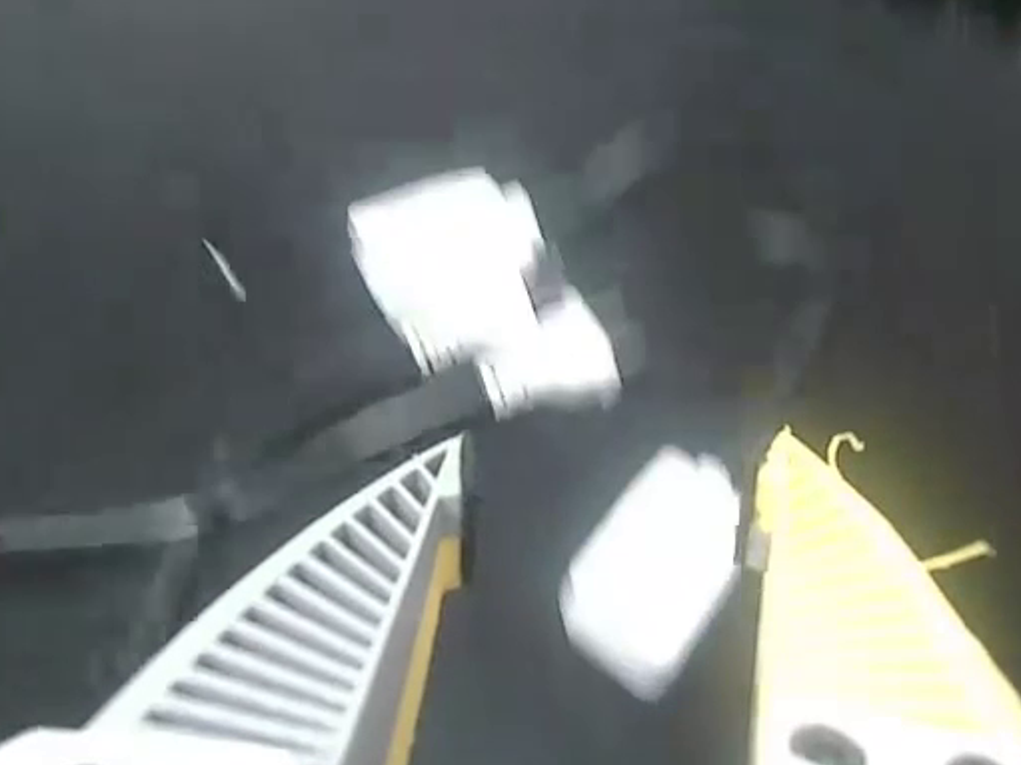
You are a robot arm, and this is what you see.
To close the gap between the socket block at (450,260) and the corded block at (652,566) by moving only the socket block at (450,260), which way should the arm slide it in the image, right or left? -> right
If you packed items into a bag while scanning the picture left to right, would the corded block at (652,566) go in after the socket block at (450,260)? -> yes
